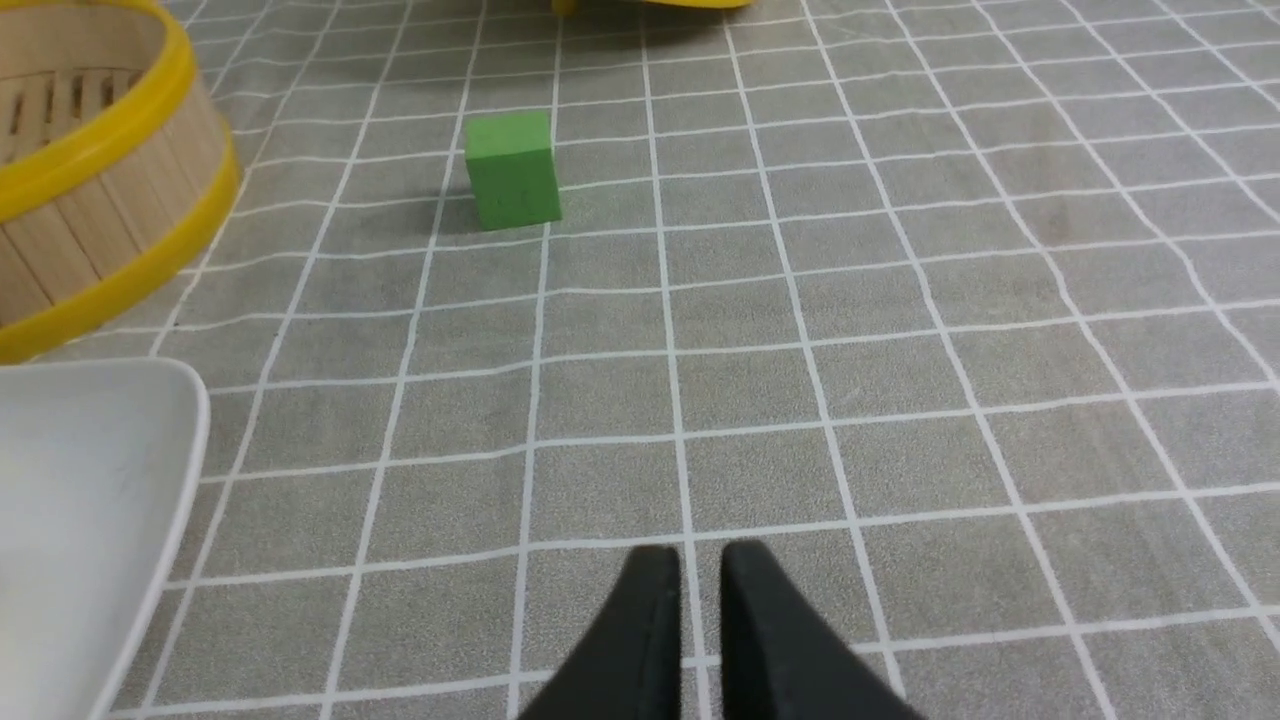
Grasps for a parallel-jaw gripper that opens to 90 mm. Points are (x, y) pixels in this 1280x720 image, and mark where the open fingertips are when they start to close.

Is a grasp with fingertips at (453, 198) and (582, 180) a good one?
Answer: Yes

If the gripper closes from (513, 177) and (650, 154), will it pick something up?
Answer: No

